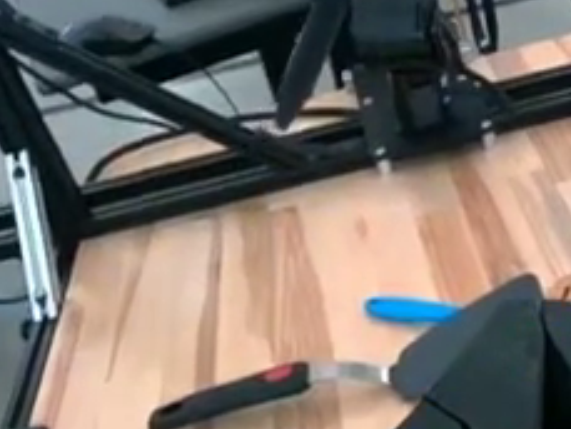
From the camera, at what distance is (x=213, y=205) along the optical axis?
2.746 feet

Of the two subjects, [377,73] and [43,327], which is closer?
[43,327]

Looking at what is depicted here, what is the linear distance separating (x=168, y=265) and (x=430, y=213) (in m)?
0.243

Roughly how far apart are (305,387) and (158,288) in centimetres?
22.1

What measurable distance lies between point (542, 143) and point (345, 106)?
239 millimetres

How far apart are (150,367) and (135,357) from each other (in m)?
0.022

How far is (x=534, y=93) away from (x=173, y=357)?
0.449m

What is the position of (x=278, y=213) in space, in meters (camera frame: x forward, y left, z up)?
(0.795, 0.004, 0.002)

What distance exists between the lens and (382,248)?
2.316ft

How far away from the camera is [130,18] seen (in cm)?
112.5

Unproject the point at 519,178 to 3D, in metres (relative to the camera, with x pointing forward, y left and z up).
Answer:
(0.729, -0.217, 0.033)

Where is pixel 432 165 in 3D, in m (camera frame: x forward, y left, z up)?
(0.789, -0.145, 0.048)

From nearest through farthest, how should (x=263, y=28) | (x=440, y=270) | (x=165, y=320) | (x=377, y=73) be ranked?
1. (x=440, y=270)
2. (x=165, y=320)
3. (x=377, y=73)
4. (x=263, y=28)

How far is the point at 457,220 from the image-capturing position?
707 mm

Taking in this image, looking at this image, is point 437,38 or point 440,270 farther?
point 437,38

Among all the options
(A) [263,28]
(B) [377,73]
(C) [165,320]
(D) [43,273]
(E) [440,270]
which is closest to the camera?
(E) [440,270]

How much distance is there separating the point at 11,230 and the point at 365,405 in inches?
18.09

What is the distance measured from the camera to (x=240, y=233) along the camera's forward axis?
785mm

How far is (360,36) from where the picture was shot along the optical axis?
2.430ft

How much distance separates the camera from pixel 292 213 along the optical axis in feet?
2.586

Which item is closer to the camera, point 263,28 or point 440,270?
point 440,270

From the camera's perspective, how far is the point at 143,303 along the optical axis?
0.742 m

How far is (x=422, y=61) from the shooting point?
2.491 feet
